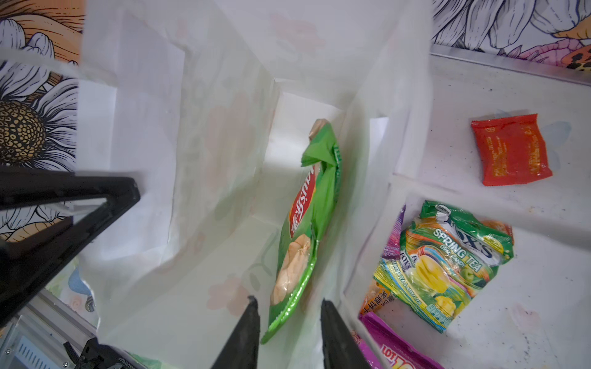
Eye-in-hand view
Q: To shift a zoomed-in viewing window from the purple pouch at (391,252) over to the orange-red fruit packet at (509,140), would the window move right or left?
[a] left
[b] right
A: b
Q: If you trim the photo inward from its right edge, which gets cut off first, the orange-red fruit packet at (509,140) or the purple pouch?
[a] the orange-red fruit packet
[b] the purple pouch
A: a
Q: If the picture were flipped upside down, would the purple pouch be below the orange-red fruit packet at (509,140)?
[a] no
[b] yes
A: a
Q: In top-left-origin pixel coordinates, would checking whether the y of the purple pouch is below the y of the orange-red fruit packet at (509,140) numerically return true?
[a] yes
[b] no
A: b
